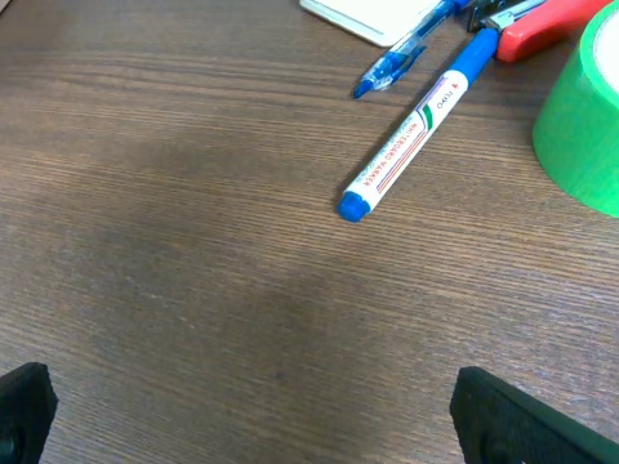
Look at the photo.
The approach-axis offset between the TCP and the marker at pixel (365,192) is 11.4 centimeters.
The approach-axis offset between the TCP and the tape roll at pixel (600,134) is 9.5 centimeters.
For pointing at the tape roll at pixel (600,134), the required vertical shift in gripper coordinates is up.
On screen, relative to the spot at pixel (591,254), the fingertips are lower.
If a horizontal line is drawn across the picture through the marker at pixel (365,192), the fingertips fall below it.
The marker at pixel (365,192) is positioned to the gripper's right.
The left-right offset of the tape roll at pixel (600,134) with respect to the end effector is 13.7 centimeters to the right.
